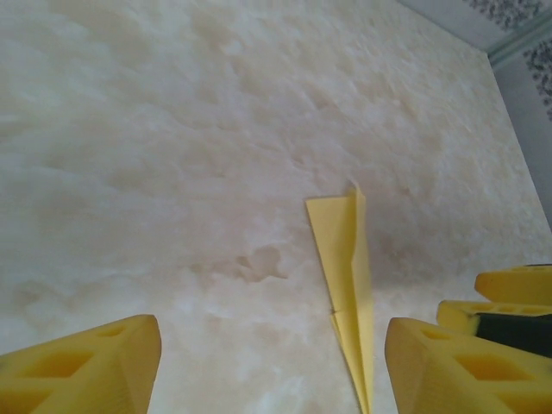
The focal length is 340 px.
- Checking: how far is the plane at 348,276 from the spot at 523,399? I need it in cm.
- That's roughly 24.8 centimetres.
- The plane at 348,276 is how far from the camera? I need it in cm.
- About 30.4 centimetres from the camera.
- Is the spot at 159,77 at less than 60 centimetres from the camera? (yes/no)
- Yes
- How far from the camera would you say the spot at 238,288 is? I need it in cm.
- Estimated at 24.6 centimetres.
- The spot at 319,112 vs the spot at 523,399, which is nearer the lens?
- Should be the spot at 523,399.
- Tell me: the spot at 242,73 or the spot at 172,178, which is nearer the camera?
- That's the spot at 172,178.
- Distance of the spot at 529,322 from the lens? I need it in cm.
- The camera is 15.5 centimetres from the spot at 529,322.
